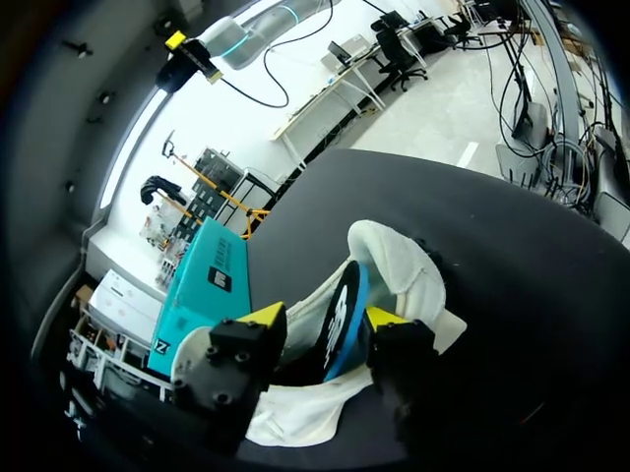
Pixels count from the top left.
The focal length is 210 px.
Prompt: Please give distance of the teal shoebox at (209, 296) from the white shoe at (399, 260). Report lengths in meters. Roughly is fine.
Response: Looks like 0.3 metres.

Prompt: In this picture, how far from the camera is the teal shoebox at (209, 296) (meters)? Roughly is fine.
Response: The camera is 0.3 metres from the teal shoebox at (209, 296).

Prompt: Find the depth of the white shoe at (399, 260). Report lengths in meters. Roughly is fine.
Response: Roughly 0.1 metres from the viewpoint.

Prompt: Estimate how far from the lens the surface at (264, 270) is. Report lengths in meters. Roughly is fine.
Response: That's 0.4 metres.

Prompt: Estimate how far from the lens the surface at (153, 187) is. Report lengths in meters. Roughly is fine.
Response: Estimated at 1.8 metres.

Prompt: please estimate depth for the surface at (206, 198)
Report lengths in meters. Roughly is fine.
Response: Roughly 2.4 metres from the viewpoint.

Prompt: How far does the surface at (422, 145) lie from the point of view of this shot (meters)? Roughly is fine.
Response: Approximately 1.5 metres.

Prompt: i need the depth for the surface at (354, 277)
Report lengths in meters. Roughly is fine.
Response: 0.1 metres or so.

